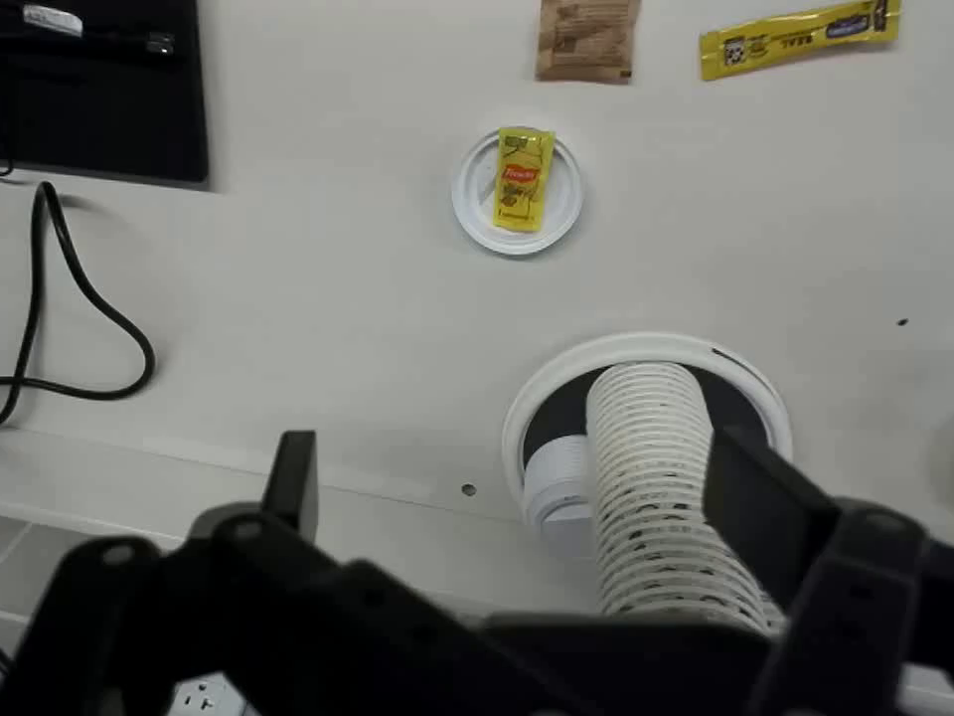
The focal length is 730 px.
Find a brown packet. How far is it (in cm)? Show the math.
Position in the image: (574, 58)
Opposite edges: (539, 38), (632, 41)
Size in the image = √((632 − 539)² + (41 − 38)²) = 93 px
Real size ≈ 5.9 cm
Distance from the camera = focal length × real size / size in the image = 730 × 5.9 / 93 = 46.3 cm
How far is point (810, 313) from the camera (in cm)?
53.5
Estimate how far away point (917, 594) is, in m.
0.093
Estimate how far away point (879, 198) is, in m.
0.485
